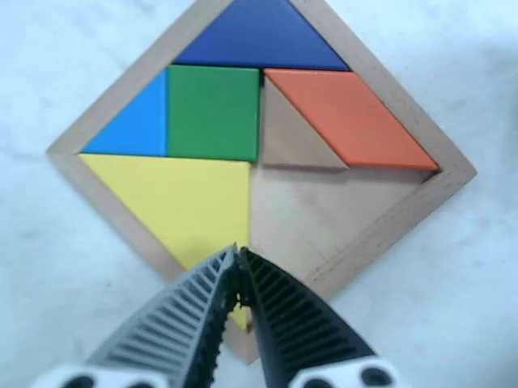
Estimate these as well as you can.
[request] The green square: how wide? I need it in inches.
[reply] Approximately 1.4 in.
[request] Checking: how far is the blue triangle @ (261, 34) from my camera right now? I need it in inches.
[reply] The camera is 5.4 in from the blue triangle @ (261, 34).
